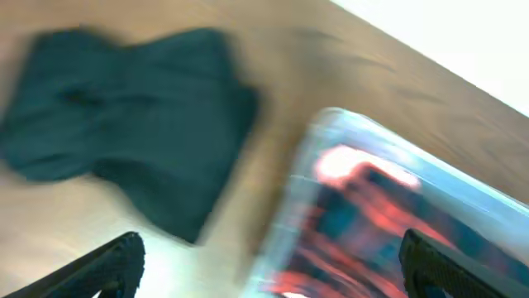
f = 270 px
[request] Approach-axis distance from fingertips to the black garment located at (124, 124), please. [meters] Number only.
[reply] 0.220
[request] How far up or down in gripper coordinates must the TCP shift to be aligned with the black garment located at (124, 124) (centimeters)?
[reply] down 3.9
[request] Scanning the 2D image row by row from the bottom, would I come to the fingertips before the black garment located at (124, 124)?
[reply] yes
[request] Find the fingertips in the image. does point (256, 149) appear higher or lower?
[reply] higher
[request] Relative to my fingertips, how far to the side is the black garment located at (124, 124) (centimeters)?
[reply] left 16.5
